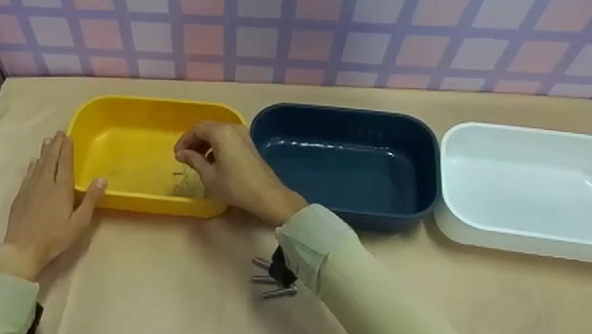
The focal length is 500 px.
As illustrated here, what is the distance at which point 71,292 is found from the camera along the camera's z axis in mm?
582

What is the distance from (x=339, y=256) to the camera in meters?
0.482

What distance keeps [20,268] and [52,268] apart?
119 millimetres

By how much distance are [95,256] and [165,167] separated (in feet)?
0.547

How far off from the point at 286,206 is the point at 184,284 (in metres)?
0.193

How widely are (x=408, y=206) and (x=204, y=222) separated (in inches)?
10.81

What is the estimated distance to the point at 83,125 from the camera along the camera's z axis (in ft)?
2.339

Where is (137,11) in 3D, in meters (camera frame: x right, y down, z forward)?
(-0.227, -0.220, 0.716)

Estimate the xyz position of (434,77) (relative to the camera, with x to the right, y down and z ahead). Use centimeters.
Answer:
(19.8, -12.8, 82.4)

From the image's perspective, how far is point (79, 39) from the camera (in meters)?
0.749

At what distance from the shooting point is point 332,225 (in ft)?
1.653

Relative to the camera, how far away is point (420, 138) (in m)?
0.774

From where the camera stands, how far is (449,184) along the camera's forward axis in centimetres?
67.5

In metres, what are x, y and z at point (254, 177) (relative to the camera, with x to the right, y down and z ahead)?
(-0.045, 0.010, 0.533)

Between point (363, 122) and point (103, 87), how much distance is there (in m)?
0.417

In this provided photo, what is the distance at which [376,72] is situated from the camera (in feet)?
2.666

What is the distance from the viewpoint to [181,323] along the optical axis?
0.581m
